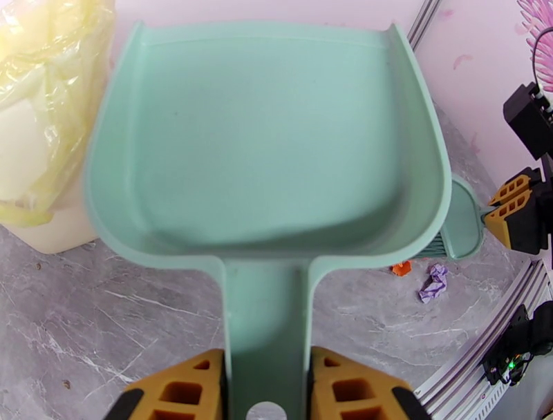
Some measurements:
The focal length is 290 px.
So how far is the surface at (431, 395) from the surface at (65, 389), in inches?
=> 19.9 inches
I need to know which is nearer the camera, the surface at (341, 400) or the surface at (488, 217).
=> The surface at (341, 400)
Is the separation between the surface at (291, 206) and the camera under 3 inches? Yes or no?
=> No
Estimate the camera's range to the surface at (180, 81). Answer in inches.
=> 4.5 inches
